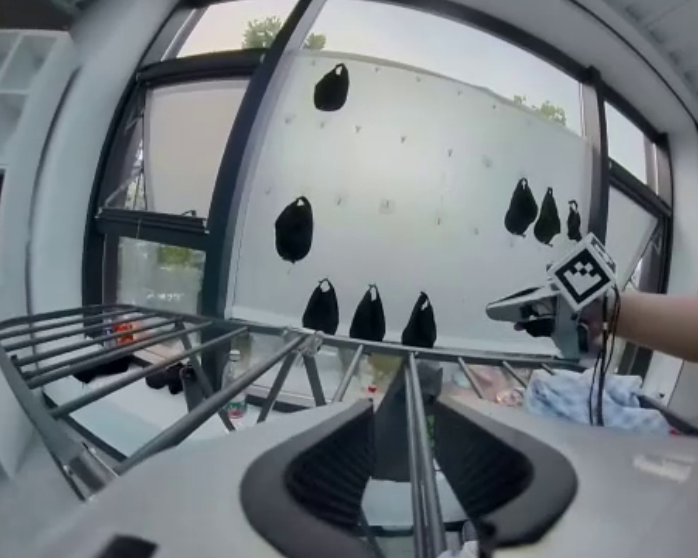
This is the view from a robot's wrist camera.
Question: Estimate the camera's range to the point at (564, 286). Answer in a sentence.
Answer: From the viewpoint of this photo, the point at (564, 286) is 210 mm away.

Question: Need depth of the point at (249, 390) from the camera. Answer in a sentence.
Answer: By my estimate, the point at (249, 390) is 984 mm from the camera.

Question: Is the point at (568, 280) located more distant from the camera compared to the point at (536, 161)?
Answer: no

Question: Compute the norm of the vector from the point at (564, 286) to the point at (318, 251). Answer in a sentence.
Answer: Measured in 3D, the distance from the point at (564, 286) to the point at (318, 251) is 836 mm.

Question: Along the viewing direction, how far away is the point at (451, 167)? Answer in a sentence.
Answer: The point at (451, 167) appears at a camera distance of 875 mm.

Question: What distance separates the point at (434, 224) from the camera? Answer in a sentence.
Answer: From the viewpoint of this photo, the point at (434, 224) is 900 mm away.

